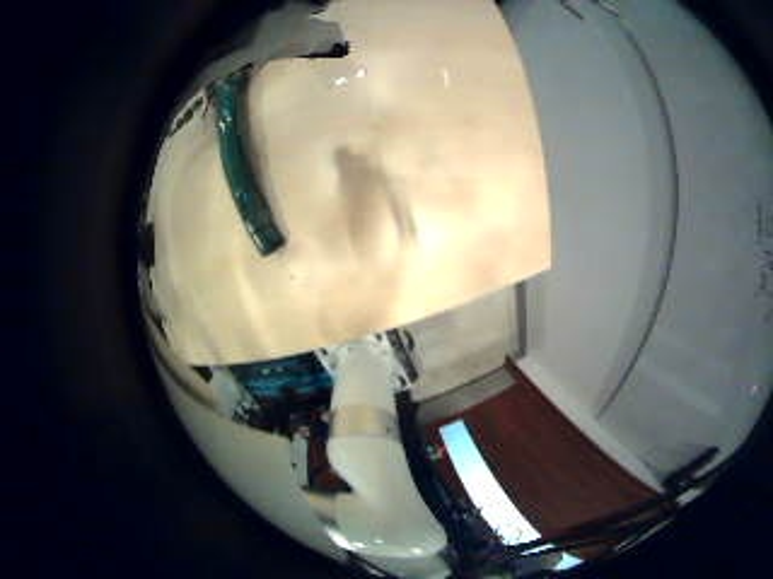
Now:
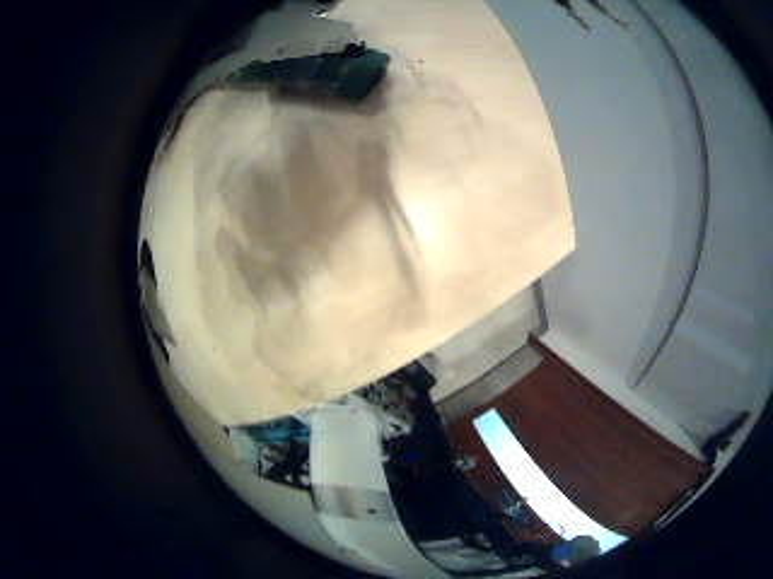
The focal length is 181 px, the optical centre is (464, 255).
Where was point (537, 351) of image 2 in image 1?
[512, 373]
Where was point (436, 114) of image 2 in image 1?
[491, 188]
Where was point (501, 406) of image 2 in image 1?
[469, 419]
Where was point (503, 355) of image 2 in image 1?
[480, 372]
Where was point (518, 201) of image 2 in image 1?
[519, 236]
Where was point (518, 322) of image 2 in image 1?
[498, 342]
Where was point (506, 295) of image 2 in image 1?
[504, 284]
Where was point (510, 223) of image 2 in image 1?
[513, 246]
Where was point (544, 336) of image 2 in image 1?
[520, 361]
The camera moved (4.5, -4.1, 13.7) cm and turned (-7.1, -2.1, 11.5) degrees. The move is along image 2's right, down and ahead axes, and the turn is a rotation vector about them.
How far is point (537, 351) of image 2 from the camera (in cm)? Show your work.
In image 1: (512, 373)
Lens distortion: too large to triangulate
Depth: about 129.4 cm
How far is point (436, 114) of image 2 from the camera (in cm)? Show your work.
In image 1: (491, 188)
Lens distortion: too large to triangulate
Depth: about 10.2 cm
